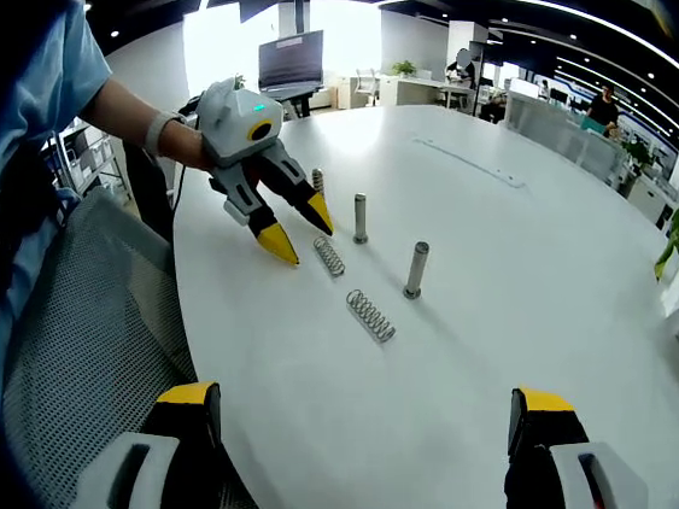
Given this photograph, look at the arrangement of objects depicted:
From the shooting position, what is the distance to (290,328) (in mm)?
214

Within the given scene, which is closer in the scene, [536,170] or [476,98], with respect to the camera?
[536,170]

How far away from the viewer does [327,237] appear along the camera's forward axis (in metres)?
0.304

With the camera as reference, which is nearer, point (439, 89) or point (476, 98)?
point (476, 98)

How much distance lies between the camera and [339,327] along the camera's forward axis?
0.213 metres

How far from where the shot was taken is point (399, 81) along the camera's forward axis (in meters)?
3.022

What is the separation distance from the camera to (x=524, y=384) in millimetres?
152

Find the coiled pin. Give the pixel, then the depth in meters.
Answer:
[317, 180], 0.315 meters

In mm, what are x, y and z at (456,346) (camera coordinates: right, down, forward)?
(98, 77, 189)

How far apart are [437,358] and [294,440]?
12.8cm

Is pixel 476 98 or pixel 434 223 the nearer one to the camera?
pixel 434 223

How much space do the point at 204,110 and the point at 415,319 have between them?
266 millimetres

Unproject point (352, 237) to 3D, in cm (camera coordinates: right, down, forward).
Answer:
(1.6, -2.1, 30.2)

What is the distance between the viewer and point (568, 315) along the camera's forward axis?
0.192 meters

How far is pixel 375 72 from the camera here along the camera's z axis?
378.7cm

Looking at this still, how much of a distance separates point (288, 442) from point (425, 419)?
99mm

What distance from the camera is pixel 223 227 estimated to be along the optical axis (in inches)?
13.29

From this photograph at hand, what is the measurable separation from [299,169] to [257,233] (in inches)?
3.45
